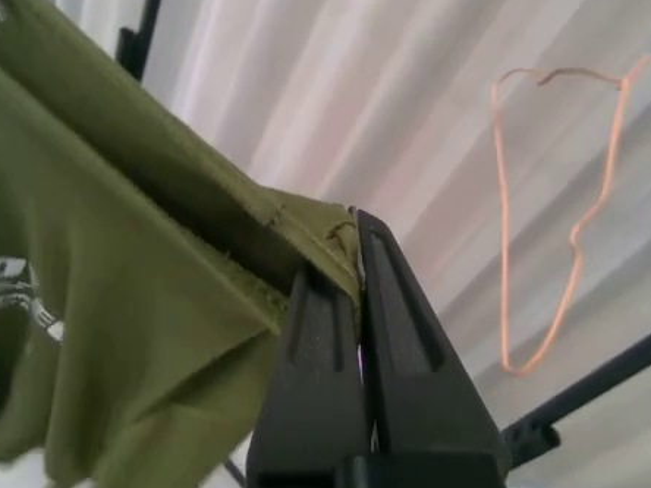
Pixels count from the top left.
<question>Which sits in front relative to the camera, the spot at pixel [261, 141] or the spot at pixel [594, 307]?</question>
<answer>spot at pixel [594, 307]</answer>
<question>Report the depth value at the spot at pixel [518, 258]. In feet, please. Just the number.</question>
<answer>3.6</answer>
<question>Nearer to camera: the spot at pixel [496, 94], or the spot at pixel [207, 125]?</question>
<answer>spot at pixel [496, 94]</answer>
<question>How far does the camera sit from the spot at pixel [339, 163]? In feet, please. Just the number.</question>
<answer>4.2</answer>
